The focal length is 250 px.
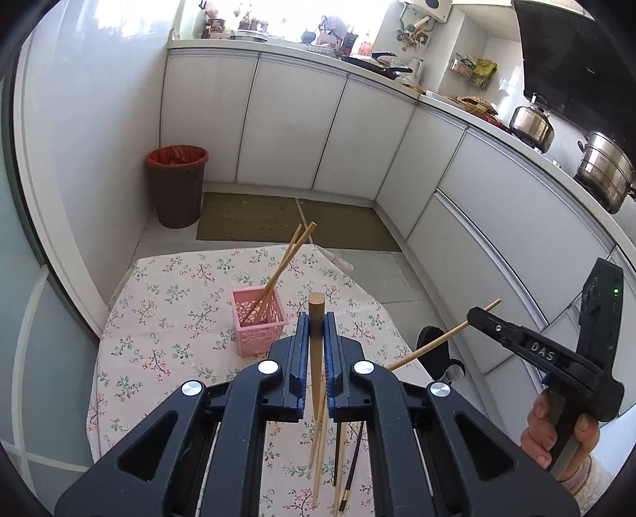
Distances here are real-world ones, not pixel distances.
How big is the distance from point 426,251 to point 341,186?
575 millimetres

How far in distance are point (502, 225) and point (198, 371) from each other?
0.920 meters

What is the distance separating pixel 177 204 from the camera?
0.833 metres

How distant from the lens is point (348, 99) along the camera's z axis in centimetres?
93.6

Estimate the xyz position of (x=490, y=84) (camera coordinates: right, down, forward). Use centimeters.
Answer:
(110.9, -112.9, 96.0)

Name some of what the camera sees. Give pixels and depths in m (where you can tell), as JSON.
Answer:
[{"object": "floral tablecloth", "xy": [167, 302], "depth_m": 0.405}, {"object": "red liner", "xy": [177, 156], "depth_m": 0.860}, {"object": "pink lattice basket", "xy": [258, 324]}, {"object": "wooden chopstick", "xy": [317, 306], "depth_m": 0.114}]

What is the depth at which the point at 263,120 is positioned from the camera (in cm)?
93.1

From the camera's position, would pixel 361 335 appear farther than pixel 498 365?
No

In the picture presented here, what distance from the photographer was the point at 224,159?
1.017m

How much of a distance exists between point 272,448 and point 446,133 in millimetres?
1186

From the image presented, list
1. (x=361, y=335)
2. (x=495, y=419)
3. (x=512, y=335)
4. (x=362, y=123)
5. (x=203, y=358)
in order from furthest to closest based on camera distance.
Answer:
(x=362, y=123) > (x=495, y=419) > (x=361, y=335) > (x=203, y=358) > (x=512, y=335)

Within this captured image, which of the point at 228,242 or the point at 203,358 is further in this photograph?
the point at 228,242

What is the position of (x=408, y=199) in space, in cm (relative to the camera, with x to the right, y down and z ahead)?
(44.5, -30.0, 112.1)

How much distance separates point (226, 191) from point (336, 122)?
636mm

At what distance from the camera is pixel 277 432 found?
0.303 m

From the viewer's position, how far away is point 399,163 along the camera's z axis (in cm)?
117.2

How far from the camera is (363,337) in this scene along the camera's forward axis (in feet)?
1.577

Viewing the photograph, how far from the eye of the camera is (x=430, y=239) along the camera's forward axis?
99.1 cm
